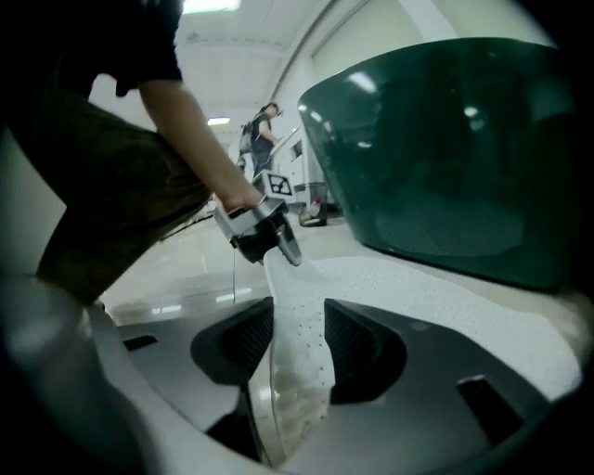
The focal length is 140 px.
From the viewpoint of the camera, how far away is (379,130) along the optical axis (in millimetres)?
285

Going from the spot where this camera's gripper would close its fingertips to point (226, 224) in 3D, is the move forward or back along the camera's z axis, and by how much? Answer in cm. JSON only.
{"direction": "forward", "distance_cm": 11.2}

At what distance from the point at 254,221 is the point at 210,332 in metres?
0.19

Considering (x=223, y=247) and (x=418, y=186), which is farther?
(x=223, y=247)

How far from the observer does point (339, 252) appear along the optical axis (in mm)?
478

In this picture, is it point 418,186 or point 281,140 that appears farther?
point 281,140

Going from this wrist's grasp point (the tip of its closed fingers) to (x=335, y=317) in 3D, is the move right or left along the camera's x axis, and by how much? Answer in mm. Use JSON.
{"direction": "right", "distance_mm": 32}

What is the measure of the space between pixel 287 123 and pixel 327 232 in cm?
245.3

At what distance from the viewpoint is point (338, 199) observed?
533 mm

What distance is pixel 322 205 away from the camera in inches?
35.86

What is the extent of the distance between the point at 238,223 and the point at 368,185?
1.209 feet

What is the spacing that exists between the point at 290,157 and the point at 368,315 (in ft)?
4.62

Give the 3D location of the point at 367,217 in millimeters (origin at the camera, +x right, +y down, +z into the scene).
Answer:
(226, -48, 430)

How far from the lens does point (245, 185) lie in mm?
244

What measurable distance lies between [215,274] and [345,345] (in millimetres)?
436

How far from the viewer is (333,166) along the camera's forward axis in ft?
1.52

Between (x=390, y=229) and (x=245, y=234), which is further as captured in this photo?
(x=390, y=229)

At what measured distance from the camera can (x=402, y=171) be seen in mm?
286

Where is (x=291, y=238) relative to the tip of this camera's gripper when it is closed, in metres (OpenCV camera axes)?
(-0.005, -0.040, 0.162)

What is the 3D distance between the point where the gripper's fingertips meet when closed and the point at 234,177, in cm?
22.8

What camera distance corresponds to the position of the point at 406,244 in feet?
1.12

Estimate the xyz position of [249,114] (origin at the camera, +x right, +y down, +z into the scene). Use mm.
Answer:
(-1293, -3123, 2968)

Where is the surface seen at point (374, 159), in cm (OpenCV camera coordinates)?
(21.0, -20.1, 33.3)

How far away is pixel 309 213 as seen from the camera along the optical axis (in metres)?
0.96

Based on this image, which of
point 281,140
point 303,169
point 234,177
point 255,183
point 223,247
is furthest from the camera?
point 281,140

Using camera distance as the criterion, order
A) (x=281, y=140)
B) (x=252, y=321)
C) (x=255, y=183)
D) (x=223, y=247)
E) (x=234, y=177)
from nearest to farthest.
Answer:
(x=252, y=321) → (x=234, y=177) → (x=255, y=183) → (x=223, y=247) → (x=281, y=140)

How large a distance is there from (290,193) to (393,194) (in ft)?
0.92
